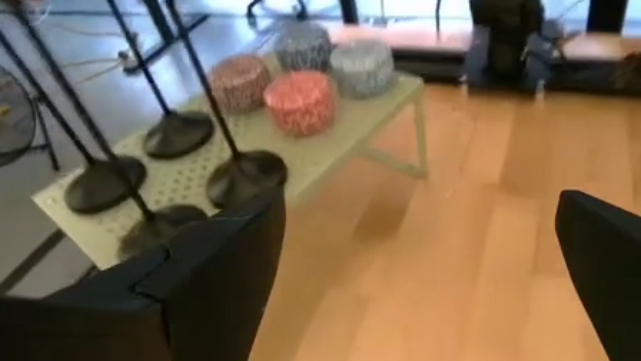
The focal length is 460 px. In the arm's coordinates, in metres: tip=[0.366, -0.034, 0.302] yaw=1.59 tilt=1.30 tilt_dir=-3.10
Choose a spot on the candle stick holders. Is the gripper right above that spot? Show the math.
Candle stick holders: at (179, 133)
Spot straight below the gripper: below the image
Error right in the image ≈ -0.217 m
Error up in the image ≈ 0.282 m
Image right, in the arm's axes = (cos(yaw), sin(yaw)) = (cos(1.59), sin(1.59)) = (-0.019, 1.000)
Image up, in the arm's axes = (-sin(yaw), cos(yaw)) = (-1.000, -0.019)
Move = error right × image right + error up × image up = -0.217 × (-0.019, 1.000) + 0.282 × (-1.000, -0.019) = (-0.278, -0.222) m
Goal = tip + move = (0.366, -0.034) + (-0.278, -0.222) = (0.088, -0.256) m
Length of the move = √((-0.278)² + (-0.222)²) = 0.356 m
Lined up (within 0.02 m)? 0.356 ≥ 0.02, so no
